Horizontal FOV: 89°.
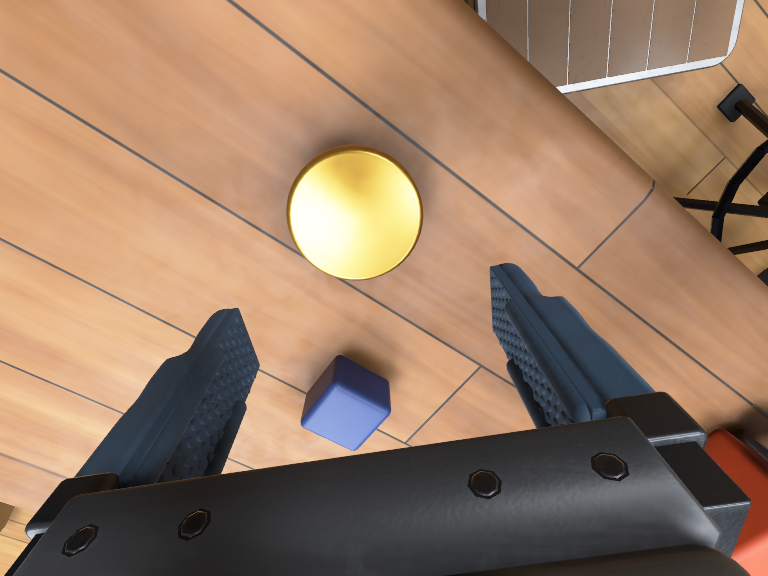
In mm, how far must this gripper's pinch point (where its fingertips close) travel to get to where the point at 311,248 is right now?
130

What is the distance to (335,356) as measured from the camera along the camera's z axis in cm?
36.0

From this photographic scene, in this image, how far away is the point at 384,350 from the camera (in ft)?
1.176

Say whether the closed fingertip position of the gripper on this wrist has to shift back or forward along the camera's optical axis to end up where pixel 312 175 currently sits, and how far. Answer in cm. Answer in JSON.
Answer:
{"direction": "forward", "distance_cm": 9.5}

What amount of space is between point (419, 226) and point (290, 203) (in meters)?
0.086

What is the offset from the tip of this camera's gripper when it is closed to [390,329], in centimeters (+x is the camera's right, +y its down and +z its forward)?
(1.2, 2.5, 19.6)

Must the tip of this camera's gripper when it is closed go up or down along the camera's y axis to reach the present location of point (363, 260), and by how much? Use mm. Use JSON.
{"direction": "up", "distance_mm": 31}

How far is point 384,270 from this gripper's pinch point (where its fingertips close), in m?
0.128

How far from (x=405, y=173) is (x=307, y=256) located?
0.284 feet

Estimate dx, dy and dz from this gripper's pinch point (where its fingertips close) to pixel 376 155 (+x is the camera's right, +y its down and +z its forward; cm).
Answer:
(0.1, -9.4, 9.1)

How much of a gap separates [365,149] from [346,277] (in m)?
0.088

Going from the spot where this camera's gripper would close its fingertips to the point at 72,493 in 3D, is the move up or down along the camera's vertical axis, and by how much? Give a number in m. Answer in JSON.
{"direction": "down", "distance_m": 0.029}

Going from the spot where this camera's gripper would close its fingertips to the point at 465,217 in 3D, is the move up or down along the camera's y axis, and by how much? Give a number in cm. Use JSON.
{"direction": "up", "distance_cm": 6.7}

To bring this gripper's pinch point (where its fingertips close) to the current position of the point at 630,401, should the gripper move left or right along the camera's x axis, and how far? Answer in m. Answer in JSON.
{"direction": "right", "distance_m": 0.053}

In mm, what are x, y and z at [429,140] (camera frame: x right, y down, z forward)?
(33, -105, 281)

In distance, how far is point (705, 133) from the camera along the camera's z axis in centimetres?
109.7

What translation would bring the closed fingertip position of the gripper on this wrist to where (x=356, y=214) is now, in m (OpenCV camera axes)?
(-0.012, -0.060, 0.107)

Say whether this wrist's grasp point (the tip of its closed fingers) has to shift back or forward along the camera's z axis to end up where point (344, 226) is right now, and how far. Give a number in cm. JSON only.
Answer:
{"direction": "forward", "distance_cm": 11.0}

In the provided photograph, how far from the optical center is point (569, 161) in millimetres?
290

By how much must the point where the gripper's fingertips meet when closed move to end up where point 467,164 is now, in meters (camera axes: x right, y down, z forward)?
(0.067, -0.102, 0.136)
